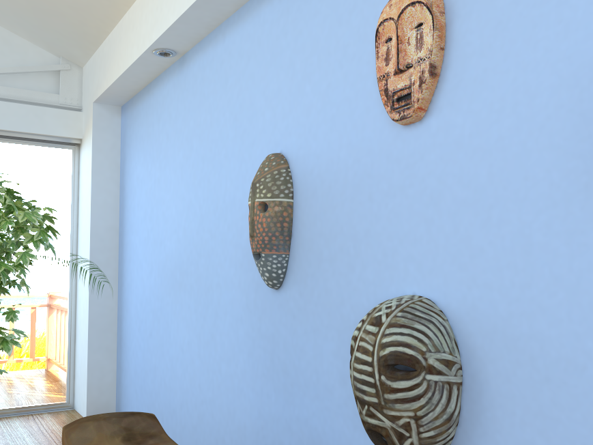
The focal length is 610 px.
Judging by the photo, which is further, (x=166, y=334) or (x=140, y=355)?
(x=140, y=355)

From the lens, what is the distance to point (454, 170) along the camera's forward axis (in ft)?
5.28

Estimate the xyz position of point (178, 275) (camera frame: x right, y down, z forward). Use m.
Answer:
(-0.64, 0.29, 3.28)

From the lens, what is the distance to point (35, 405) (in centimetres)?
431

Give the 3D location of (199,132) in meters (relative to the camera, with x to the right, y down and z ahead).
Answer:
(-0.50, -0.46, 3.11)

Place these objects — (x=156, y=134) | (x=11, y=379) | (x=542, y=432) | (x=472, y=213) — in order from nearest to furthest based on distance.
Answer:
(x=542, y=432)
(x=472, y=213)
(x=156, y=134)
(x=11, y=379)

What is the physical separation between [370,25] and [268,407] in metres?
1.47

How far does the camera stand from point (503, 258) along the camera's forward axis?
4.78 feet

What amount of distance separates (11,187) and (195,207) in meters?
1.97

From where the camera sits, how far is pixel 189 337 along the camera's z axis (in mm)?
3116

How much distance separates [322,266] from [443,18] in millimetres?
896

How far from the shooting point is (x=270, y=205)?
229 cm

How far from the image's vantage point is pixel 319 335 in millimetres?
2108

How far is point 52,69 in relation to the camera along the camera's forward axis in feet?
14.7

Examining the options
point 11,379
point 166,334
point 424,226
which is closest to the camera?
point 424,226

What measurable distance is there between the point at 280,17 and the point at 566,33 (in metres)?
1.34

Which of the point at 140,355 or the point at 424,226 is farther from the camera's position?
the point at 140,355

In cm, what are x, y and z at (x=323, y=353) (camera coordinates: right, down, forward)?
(9, 45, 208)

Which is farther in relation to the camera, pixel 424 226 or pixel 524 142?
pixel 424 226

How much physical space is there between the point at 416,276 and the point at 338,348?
447mm

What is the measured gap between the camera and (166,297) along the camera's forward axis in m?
3.43

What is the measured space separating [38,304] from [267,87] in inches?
111

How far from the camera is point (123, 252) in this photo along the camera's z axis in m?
4.19
